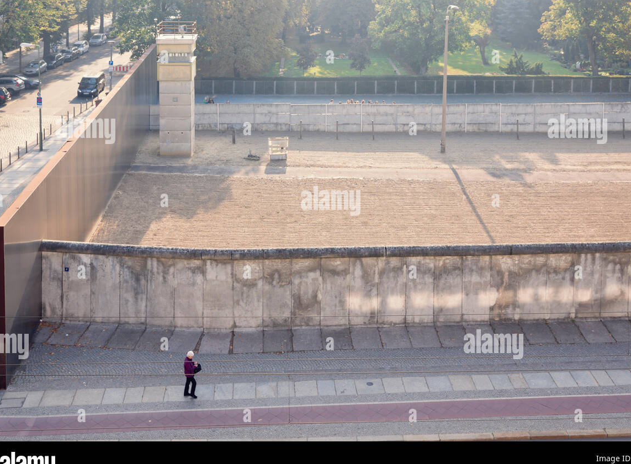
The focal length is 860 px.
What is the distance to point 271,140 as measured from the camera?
4946 cm

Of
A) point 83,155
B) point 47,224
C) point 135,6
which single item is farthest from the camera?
point 135,6

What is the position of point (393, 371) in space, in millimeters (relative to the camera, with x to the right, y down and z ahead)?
(2087, 3717, 22943)

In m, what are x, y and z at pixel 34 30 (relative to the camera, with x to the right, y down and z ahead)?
(-23.13, -16.59, 71.32)

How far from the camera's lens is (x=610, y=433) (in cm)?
2007

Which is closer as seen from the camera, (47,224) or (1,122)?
(47,224)

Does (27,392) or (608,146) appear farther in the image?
(608,146)

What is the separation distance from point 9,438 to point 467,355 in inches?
472

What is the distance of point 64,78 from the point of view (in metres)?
73.4

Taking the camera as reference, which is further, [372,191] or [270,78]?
[270,78]

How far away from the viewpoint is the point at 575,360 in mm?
23696

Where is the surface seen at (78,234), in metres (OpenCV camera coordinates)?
(-8.86, 0.08, 32.35)

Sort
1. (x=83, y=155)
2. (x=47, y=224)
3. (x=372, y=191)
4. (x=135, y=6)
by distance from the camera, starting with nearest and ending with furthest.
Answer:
(x=47, y=224) < (x=83, y=155) < (x=372, y=191) < (x=135, y=6)

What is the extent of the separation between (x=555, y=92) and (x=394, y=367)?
59.9 m

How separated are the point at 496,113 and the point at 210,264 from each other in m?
35.5

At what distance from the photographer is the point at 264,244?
34608mm

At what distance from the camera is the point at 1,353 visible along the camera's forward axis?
2238cm

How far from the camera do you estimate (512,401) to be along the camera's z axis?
70.6ft

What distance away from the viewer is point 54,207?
92.8 feet

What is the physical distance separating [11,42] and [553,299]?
5676 cm

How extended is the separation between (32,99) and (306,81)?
23.7 m

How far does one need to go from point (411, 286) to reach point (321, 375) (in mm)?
4123

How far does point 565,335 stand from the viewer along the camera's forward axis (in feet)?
81.8
